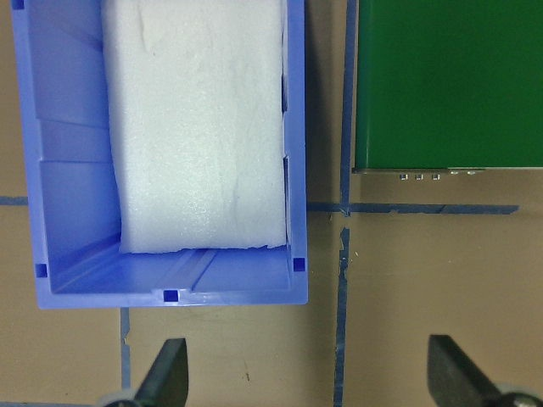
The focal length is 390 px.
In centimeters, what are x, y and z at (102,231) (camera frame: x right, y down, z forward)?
(-15.9, 2.4, 36.5)

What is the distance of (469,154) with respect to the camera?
1.107 feet

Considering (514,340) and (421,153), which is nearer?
(421,153)

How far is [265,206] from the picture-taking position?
0.383m

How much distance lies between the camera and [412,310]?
16.82 inches

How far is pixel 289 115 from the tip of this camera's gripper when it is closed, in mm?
162

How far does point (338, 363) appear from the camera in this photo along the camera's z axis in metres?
0.434

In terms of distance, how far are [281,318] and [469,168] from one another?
0.792 feet

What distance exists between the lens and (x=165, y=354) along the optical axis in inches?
5.21

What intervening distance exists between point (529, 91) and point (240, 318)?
0.349 metres

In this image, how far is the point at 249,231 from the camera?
38.6cm

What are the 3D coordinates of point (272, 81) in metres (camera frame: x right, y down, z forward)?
(-0.001, -0.116, 0.371)

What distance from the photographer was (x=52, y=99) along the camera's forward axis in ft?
0.968

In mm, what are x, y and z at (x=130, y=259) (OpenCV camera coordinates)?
(-136, 52, 373)

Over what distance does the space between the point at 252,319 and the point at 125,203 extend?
181 millimetres

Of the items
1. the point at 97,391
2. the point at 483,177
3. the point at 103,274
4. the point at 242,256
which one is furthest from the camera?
the point at 97,391

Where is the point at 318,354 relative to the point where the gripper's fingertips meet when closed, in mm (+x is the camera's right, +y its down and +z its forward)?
(37, 107, 273)

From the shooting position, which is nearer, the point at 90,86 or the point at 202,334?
the point at 90,86

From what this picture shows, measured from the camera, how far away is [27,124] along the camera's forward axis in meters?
0.276

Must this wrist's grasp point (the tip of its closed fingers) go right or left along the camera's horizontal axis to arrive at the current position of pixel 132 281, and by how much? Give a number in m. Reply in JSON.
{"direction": "left", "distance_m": 0.125}

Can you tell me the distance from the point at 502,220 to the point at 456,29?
206 millimetres

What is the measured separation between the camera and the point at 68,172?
0.312 metres

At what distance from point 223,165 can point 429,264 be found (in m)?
0.242

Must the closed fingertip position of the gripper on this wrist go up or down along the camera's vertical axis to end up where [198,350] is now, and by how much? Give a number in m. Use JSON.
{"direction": "down", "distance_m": 0.104}

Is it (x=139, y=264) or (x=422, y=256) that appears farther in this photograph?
(x=422, y=256)

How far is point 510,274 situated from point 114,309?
43.0 centimetres

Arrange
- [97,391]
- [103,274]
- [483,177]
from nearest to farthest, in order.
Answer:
[103,274]
[483,177]
[97,391]
